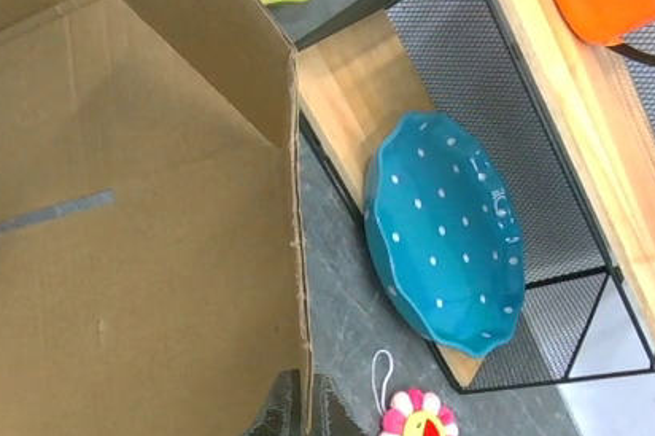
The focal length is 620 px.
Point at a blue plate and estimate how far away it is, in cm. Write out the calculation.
Position in the image: (444, 241)
Endpoints: (403, 117), (483, 355)
Apparent span = √((483 − 403)² + (355 − 117)²) = 251 px
Real span ≈ 19.2 cm
Distance from the camera = focal length × real span ÷ apparent span = 620 × 19.2 ÷ 251 = 47.4 cm
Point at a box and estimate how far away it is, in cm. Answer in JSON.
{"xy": [50, 62], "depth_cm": 20.8}
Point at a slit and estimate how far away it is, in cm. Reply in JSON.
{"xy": [94, 201], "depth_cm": 20.0}
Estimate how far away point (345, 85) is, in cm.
46.4
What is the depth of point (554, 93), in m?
0.348
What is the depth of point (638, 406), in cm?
63.6
